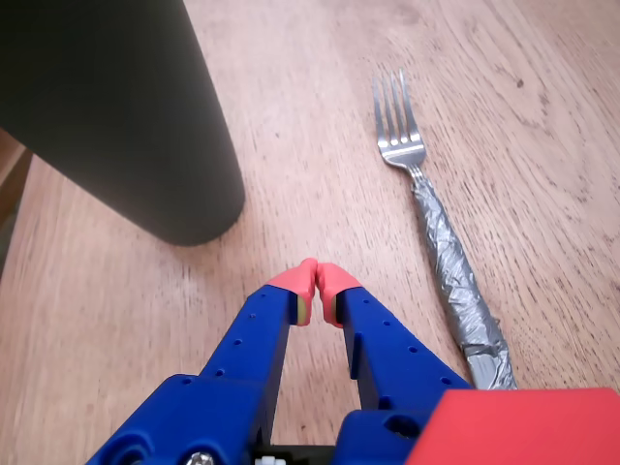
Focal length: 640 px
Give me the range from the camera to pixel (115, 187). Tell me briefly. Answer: Pixel (115, 187) sits about 20.0 centimeters away.
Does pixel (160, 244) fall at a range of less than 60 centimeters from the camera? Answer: Yes
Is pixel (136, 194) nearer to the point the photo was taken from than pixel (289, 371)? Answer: Yes
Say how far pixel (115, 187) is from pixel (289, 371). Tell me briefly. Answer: Somewhere around 10.3 centimeters.
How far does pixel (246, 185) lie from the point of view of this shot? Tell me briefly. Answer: Maybe 31.1 centimeters.
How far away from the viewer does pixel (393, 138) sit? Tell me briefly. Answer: I'd say 32.4 centimeters.
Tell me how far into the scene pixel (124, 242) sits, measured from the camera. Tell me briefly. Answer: Maybe 29.2 centimeters.
